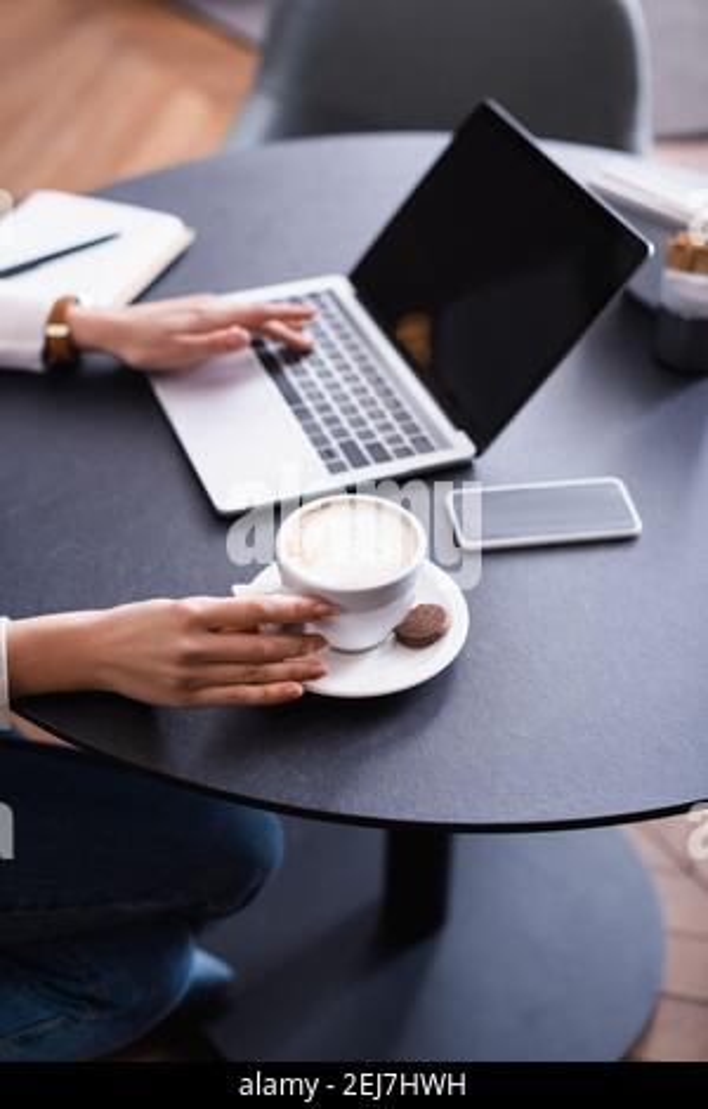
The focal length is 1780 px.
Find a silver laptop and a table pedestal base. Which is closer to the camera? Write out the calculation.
Silver laptop: pixel (414, 331), depth ≈ 132.7 cm
Table pedestal base: pixel (444, 947), depth ≈ 161.2 cm
Comparison: 132.7 < 161.2
Answer: silver laptop
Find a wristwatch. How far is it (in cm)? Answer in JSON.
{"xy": [60, 336], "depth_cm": 132.8}
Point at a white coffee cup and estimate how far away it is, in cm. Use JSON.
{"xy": [355, 565], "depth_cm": 108.7}
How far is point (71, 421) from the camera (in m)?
1.288
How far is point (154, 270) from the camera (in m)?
1.431
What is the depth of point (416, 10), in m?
1.820
